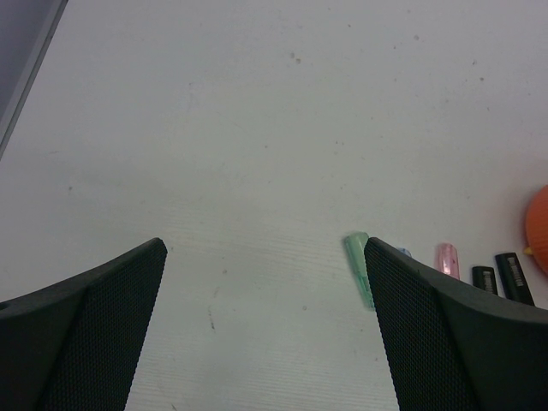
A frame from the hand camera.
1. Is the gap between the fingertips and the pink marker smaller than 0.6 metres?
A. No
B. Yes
B.
